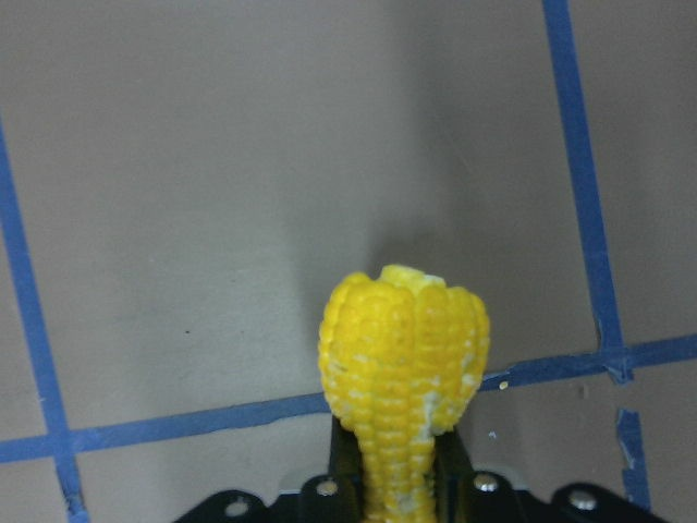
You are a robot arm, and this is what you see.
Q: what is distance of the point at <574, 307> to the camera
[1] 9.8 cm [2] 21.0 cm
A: 2
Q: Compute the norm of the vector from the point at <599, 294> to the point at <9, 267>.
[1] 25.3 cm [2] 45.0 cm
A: 1
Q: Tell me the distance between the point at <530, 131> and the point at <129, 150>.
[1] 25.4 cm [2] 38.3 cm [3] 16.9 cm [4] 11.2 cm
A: 3
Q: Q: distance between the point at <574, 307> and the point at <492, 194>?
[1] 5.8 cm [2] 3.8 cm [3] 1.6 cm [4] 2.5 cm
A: 1
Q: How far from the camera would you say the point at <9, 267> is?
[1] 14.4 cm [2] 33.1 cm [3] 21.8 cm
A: 3
